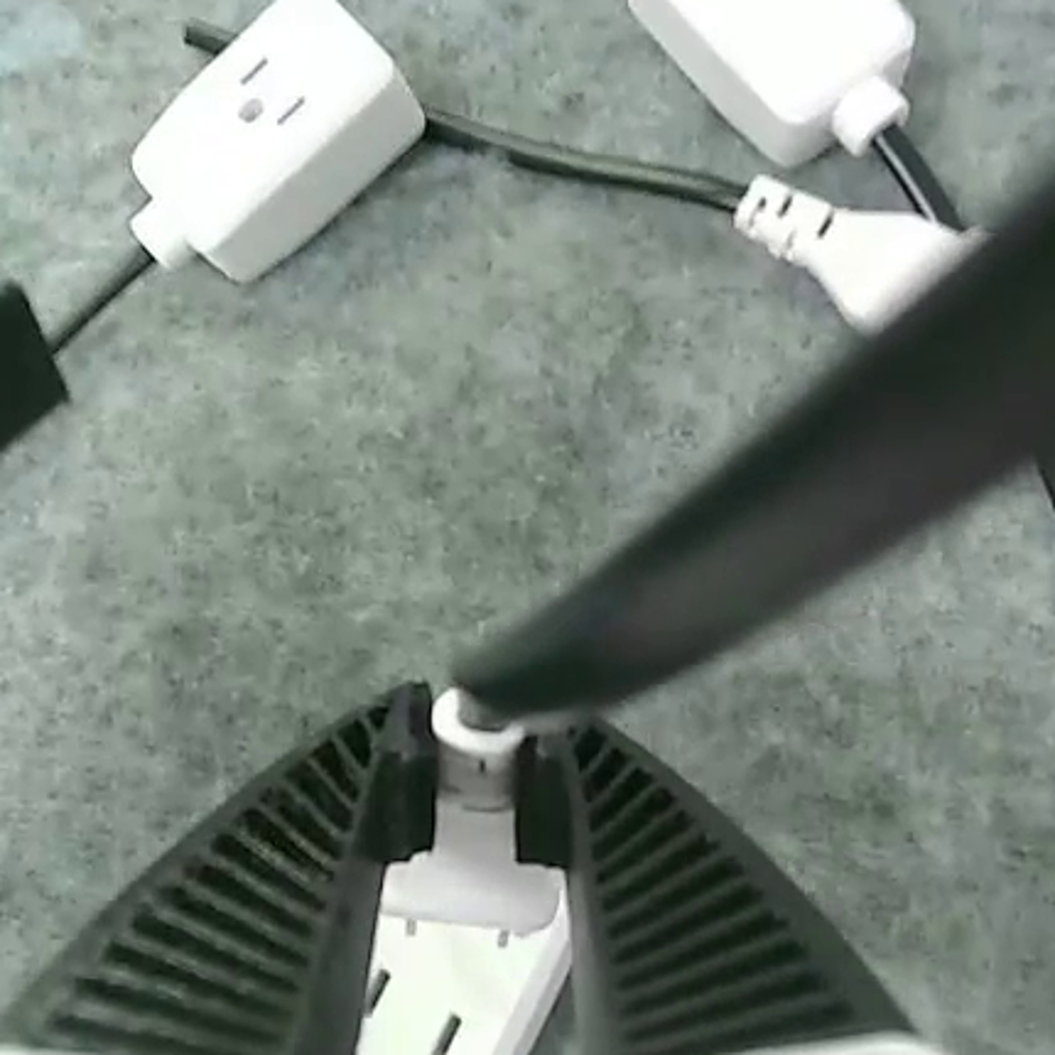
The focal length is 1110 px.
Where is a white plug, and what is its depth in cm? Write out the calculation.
Position in the image: (303, 111)
Edge pixels: (152, 255), (376, 42)
Size in the image = √((376 - 152)² + (255 - 42)²) = 309 px
True size ≈ 5.6 cm
Depth = focal length × true size / size in the image = 1110 × 5.6 / 309 = 20.1 cm
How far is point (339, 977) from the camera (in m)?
0.093
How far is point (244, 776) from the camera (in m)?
0.190
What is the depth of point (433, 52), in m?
0.224
